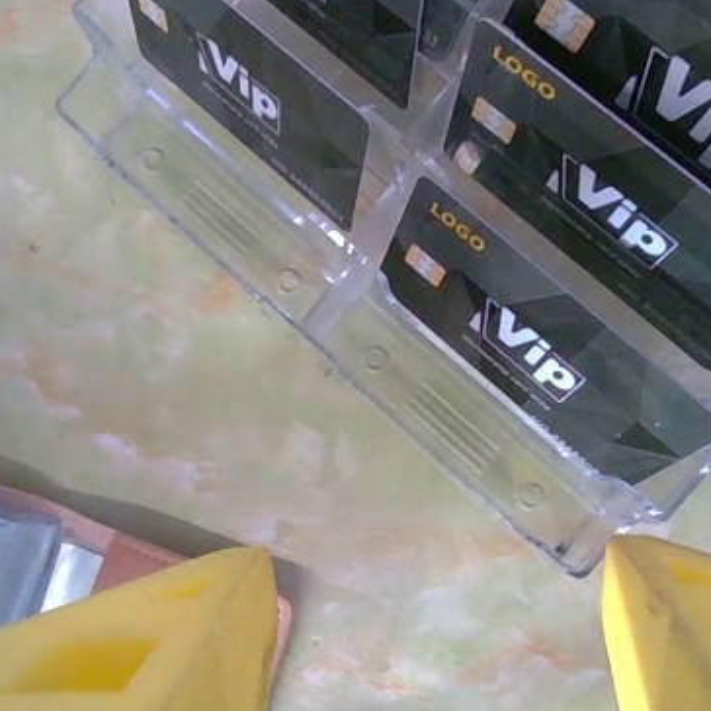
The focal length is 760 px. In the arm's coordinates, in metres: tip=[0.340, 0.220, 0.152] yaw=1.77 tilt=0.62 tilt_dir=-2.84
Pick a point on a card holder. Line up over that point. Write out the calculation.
Card holder: at (403, 288)
Where the gripper would land: (472, 484)
Error right in the image: about -0.015 m
Error up in the image: about 0.053 m
Image right, in the arm's axes = (cos(yaw), sin(yaw)) = (cos(1.77), sin(1.77)) = (-0.198, 0.980)
Image up, in the arm's axes = (-sin(yaw), cos(yaw)) = (-0.980, -0.198)
Move = error right * image right + error up * image up = -0.015 * (-0.198, 0.980) + 0.053 * (-0.980, -0.198) = (-0.049, -0.025) m
Goal = tip + move = (0.340, 0.220) + (-0.049, -0.025) = (0.291, 0.195) m
Length of the move = sqrt((-0.049)^2 + (-0.025)^2) = 0.055 m
Lined up already (within 0.02 m)? 0.055 >= 0.02, so no
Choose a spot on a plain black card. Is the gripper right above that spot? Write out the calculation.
Plain black card: at (559, 159)
Where the gripper would land: (472, 484)
Error right in the image: about 0.024 m
Error up in the image: about 0.072 m
Image right, in the arm's axes = (cos(yaw), sin(yaw)) = (cos(1.77), sin(1.77)) = (-0.198, 0.980)
Image up, in the arm's axes = (-sin(yaw), cos(yaw)) = (-0.980, -0.198)
Move = error right * image right + error up * image up = 0.024 * (-0.198, 0.980) + 0.072 * (-0.980, -0.198) = (-0.075, 0.009) m
Goal = tip + move = (0.340, 0.220) + (-0.075, 0.009) = (0.265, 0.229) m
Length of the move = sqrt((-0.075)^2 + 0.009^2) = 0.076 m
Lined up (within 0.02 m)? 0.076 >= 0.02, so no
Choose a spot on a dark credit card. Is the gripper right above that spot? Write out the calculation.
Dark credit card: at (502, 315)
Where the gripper would land: (472, 484)
Error right in the image: about 0.011 m
Error up in the image: about 0.043 m
Image right, in the arm's axes = (cos(yaw), sin(yaw)) = (cos(1.77), sin(1.77)) = (-0.198, 0.980)
Image up, in the arm's axes = (-sin(yaw), cos(yaw)) = (-0.980, -0.198)
Move = error right * image right + error up * image up = 0.011 * (-0.198, 0.980) + 0.043 * (-0.980, -0.198) = (-0.044, 0.002) m
Goal = tip + move = (0.340, 0.220) + (-0.044, 0.002) = (0.296, 0.222) m
Length of the move = sqrt((-0.044)^2 + 0.002^2) = 0.044 m
Lined up (within 0.02 m)? 0.044 >= 0.02, so no
